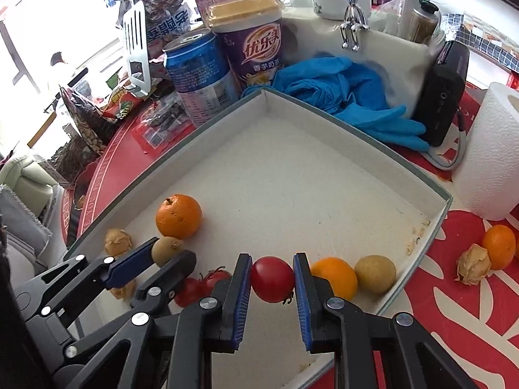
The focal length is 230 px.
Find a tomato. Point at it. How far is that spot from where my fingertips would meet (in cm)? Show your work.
Where the fingertips would meet: at (273, 264), depth ≈ 12.9 cm
Tomato: at (271, 279), depth ≈ 10.7 cm
Forward = object depth − fingertip depth = 10.7 − 12.9 = -2.2 cm
Right of the fingertips ≈ -0.1 cm
Down from the fingertips ≈ 0.2 cm
Total distance = √(forward² + right² + down²) = √((-2.2)² + (-0.1)² + 0.2²) = 2.2 cm
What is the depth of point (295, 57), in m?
0.221
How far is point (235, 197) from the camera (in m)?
0.192
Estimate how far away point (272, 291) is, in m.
0.107
